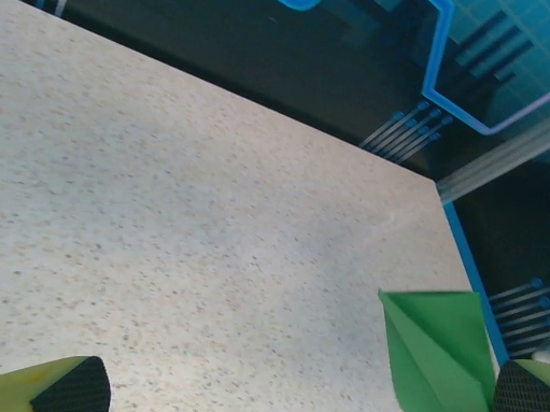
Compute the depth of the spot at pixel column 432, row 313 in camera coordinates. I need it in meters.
0.305 meters
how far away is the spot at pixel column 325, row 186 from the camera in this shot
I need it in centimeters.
63.3 centimeters
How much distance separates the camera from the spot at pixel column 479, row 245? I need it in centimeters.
85.8 centimeters
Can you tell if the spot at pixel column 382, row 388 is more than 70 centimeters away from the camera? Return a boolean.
false
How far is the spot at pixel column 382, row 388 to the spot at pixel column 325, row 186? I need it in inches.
11.5 inches
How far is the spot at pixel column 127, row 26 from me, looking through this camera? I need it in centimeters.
51.3 centimeters
